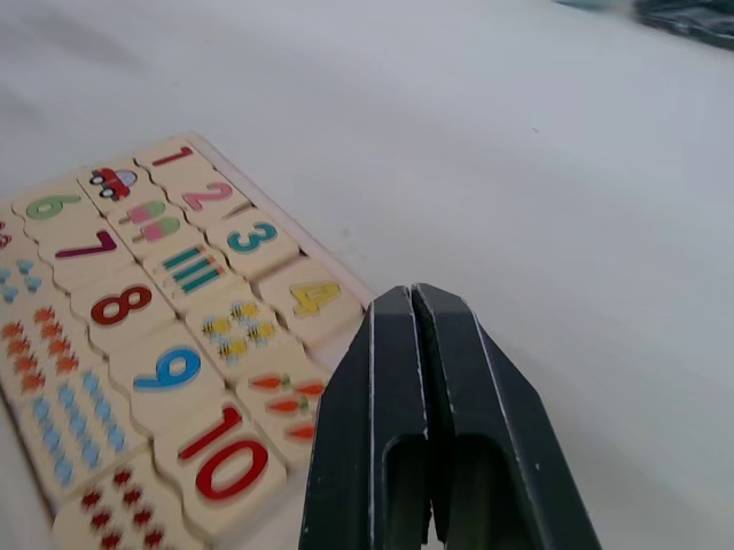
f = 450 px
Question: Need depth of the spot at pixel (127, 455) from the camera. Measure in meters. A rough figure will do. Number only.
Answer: 0.13

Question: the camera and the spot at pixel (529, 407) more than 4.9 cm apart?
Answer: Yes.

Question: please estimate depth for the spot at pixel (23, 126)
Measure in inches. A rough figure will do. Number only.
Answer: 10

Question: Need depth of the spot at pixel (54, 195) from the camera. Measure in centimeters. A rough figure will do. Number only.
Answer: 21

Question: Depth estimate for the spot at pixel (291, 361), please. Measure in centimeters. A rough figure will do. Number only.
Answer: 15

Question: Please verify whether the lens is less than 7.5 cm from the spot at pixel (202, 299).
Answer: No.

